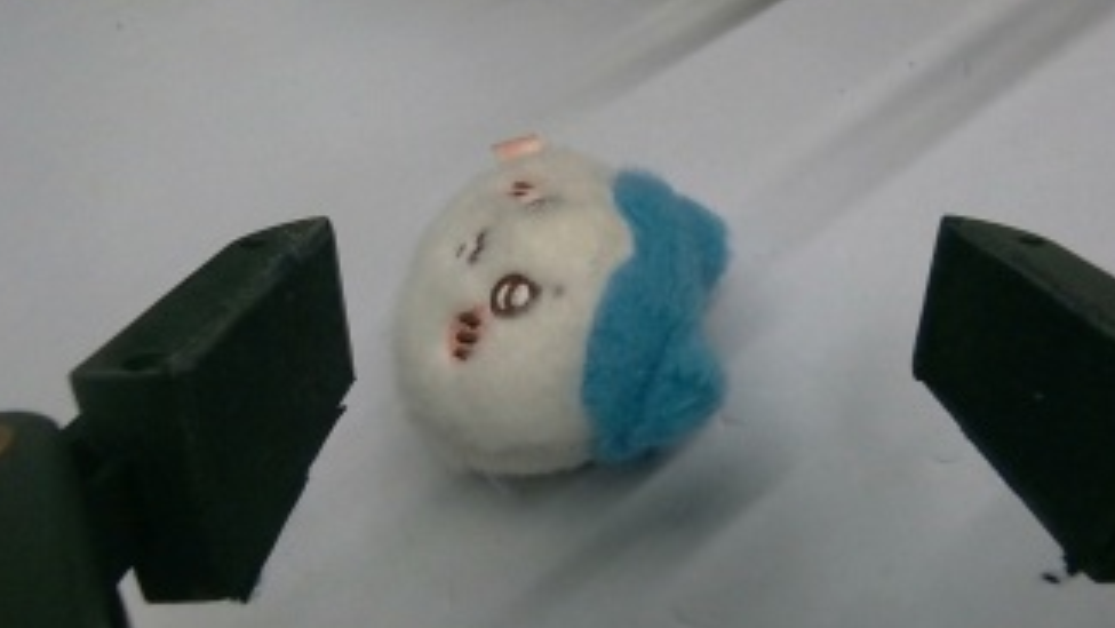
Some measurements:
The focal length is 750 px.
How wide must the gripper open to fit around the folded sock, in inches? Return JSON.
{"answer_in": null}
